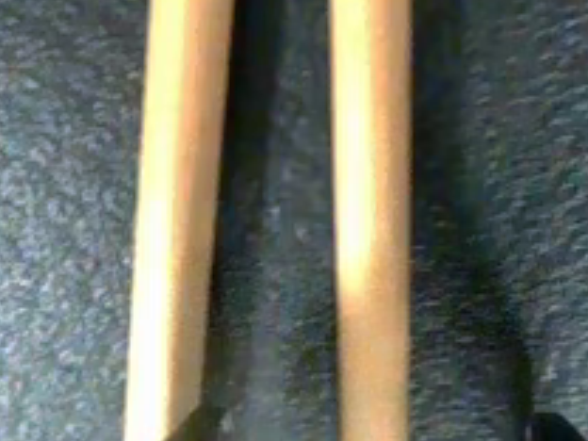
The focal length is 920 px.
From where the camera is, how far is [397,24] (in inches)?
3.02

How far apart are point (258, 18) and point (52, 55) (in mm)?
23

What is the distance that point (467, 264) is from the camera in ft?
0.305

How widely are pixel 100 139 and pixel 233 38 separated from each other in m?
0.019

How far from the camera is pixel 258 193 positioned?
0.088 meters

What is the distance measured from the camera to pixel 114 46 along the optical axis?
0.089 meters

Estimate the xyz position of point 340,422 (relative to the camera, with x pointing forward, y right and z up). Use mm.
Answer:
(89, 5, -19)

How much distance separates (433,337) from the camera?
9.2 cm

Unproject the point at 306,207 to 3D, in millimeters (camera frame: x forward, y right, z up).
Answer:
(88, 1, 1)

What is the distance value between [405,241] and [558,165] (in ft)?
0.058

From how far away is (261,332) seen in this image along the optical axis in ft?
0.304

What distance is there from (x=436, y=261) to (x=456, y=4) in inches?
1.01

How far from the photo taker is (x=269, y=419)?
0.314 ft

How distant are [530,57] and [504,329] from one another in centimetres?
2.8

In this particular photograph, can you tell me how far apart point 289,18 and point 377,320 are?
0.028m

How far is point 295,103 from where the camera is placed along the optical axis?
8.5 centimetres

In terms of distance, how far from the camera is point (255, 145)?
87mm

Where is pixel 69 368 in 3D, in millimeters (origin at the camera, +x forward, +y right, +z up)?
(108, -25, -16)
